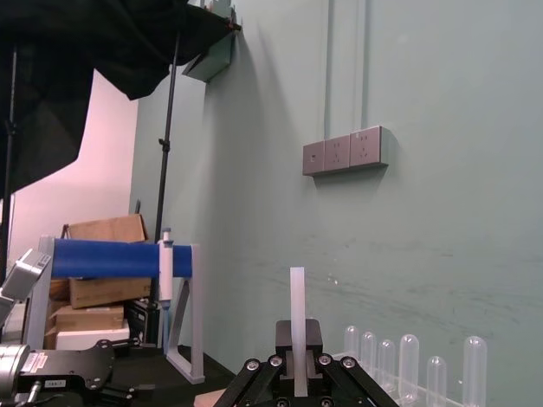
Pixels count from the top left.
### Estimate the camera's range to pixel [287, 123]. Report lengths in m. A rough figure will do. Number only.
1.10

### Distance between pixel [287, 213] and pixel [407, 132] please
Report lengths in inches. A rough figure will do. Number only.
17

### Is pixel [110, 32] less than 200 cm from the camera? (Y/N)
Y

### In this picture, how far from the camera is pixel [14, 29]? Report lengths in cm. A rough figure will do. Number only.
107

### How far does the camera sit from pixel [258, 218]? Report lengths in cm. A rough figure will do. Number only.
118

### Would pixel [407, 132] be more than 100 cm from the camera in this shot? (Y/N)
N

